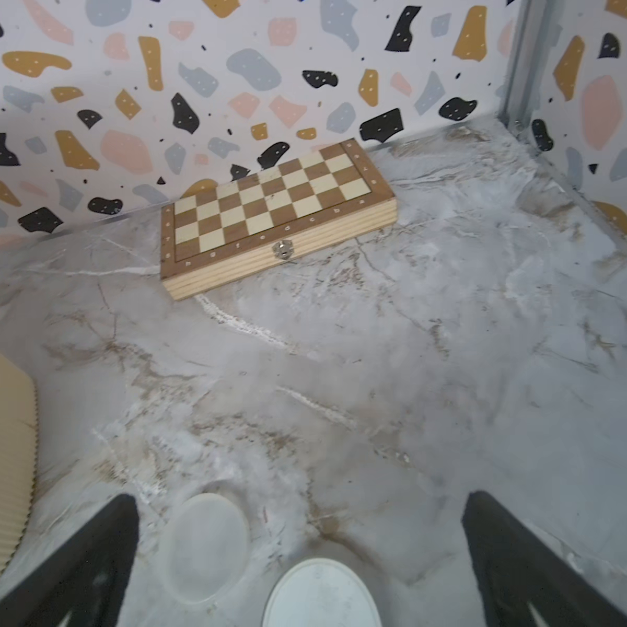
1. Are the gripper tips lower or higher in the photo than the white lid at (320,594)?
higher
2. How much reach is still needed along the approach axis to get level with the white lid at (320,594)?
about 4.3 centimeters
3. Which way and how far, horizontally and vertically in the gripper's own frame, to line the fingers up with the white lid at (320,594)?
right 0.9 centimeters, down 12.4 centimeters
